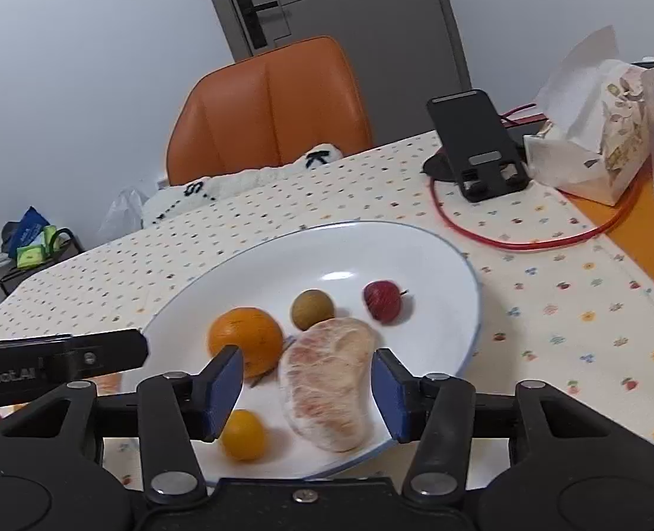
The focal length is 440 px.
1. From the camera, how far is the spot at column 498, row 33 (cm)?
About 123.7cm.
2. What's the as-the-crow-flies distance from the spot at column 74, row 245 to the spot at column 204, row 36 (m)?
About 1.115m.
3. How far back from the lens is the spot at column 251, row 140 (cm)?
About 88.5cm.
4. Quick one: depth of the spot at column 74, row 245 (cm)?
About 182.5cm.
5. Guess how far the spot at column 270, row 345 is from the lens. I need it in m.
About 0.241m.
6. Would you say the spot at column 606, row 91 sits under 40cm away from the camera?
Yes.
